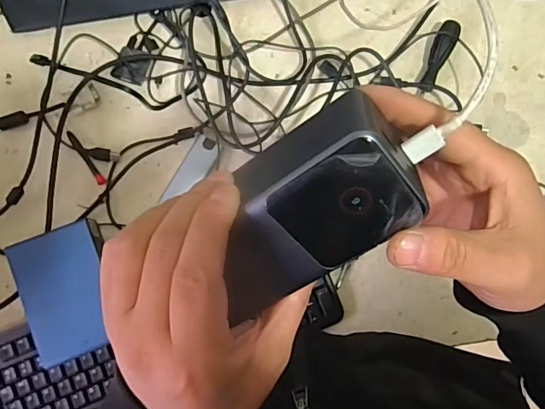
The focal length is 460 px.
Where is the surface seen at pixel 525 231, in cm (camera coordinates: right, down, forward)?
(11.8, 1.3, 20.5)

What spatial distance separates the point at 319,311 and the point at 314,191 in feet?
1.346

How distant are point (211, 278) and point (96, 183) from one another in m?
0.472

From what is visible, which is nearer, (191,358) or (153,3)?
(191,358)

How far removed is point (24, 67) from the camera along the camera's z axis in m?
0.630

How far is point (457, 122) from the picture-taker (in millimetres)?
197

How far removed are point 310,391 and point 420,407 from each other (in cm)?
8.1

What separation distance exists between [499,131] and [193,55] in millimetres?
426

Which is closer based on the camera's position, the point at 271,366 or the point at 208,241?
the point at 208,241

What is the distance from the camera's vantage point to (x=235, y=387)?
8.37 inches

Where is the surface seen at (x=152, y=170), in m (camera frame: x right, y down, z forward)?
(-0.155, -0.044, 0.619)

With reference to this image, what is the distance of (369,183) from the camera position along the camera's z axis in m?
0.188

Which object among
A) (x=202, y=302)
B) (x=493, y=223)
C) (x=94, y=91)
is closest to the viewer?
(x=202, y=302)

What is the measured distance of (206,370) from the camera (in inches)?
7.63

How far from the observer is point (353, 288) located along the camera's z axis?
1.966 feet

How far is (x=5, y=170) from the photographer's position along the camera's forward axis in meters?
0.617

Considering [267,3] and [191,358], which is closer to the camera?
[191,358]

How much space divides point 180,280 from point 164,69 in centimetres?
49.7

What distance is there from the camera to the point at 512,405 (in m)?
0.283

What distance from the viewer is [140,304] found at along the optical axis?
0.200 metres

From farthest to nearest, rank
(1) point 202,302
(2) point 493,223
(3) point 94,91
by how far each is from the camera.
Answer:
(3) point 94,91, (2) point 493,223, (1) point 202,302

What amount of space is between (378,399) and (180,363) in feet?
0.572

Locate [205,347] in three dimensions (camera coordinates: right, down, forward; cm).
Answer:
(-2.7, 5.8, 19.2)
